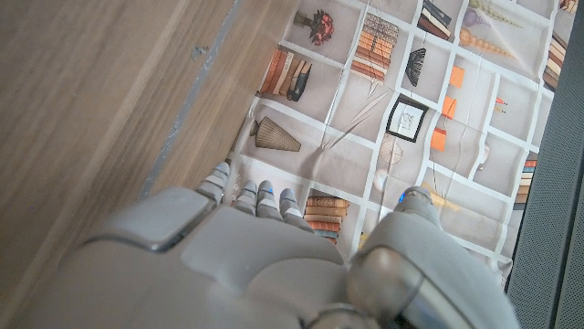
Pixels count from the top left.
> What's the as-the-crow-flies distance from the spot at pixel (122, 165) to the bookshelf-printed backdrop at pixel (383, 110)?
58.7 centimetres.
> What's the range from the camera to the bookshelf-printed backdrop at pixel (383, 110)?
57.7 centimetres.
> Tell me how far into the scene the spot at pixel (224, 34) sits, measured from the camera.
26.6 centimetres.
> Is the spot at pixel (488, 68) or is the spot at pixel (122, 165) the farther one from the camera?
The spot at pixel (488, 68).
> Let me know the depth of the spot at pixel (215, 145).
40.3 centimetres.
> What's the z-distance of the spot at pixel (337, 155) from the camera?
54.8 centimetres.
> The spot at pixel (134, 153) is how far from the camera?
19.8 centimetres.
> What distance separates the spot at pixel (124, 142) from the camera?
18.0 centimetres.
